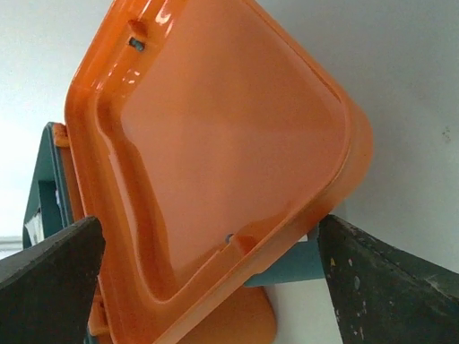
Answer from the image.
Q1. How far does the lid at (220, 133) sit to either side of the jaws?
A1. Just about 0.5 centimetres right.

Q2. Would a 3 centimetres advance of the TCP along its approach vector fall short of the lid at (220, 133)? True or false?
A2. true

